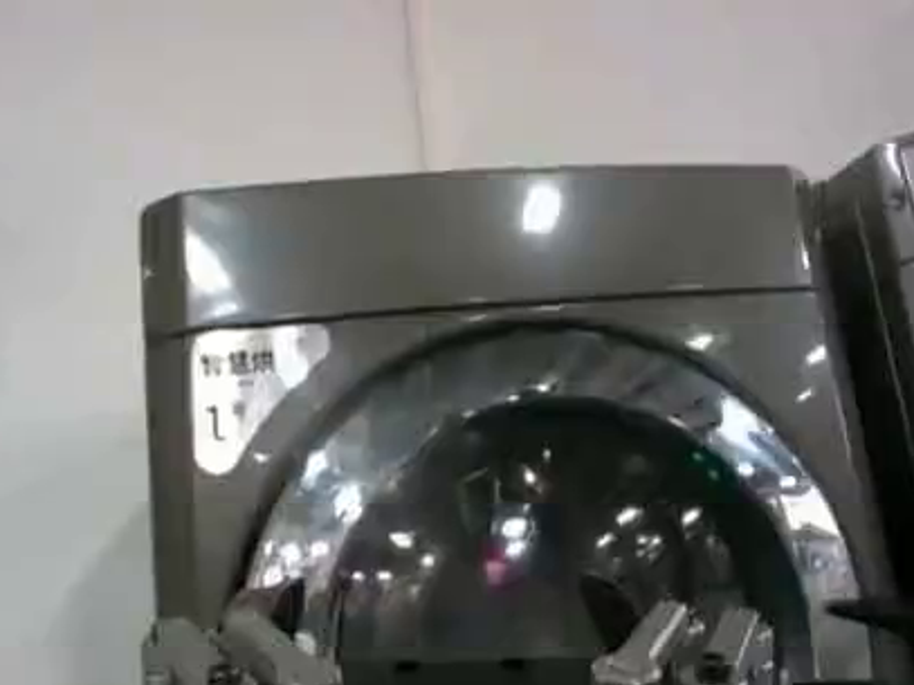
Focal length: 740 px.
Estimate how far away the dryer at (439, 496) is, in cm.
67.9
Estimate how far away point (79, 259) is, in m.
1.40
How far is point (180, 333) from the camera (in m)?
0.65
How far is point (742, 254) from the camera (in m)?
0.72
